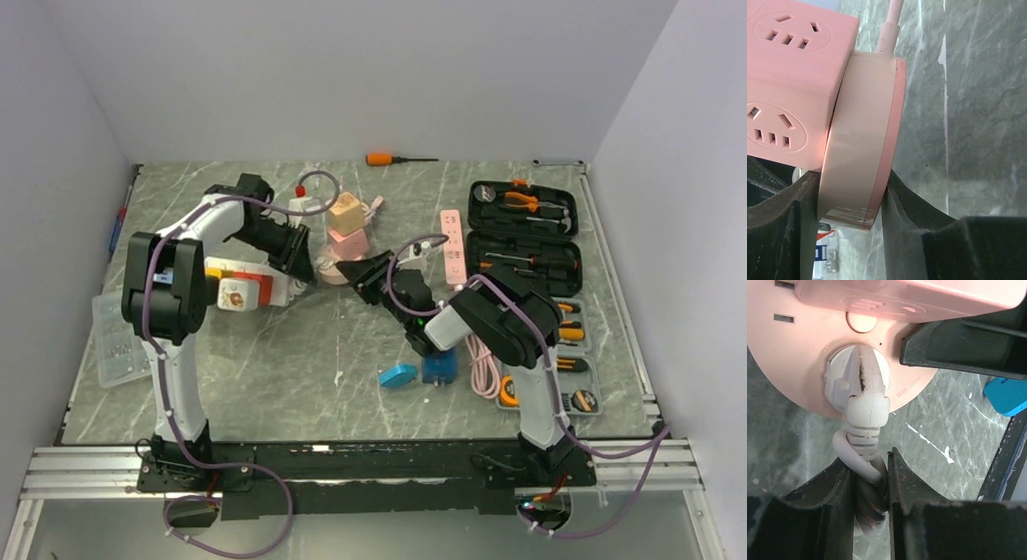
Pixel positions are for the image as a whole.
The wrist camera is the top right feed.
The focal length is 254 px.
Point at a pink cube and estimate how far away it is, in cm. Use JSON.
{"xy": [767, 76], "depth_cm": 9.7}
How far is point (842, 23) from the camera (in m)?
0.117
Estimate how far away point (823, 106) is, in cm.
10.1
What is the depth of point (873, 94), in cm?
11.0
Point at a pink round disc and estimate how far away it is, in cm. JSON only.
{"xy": [862, 145], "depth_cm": 10.7}
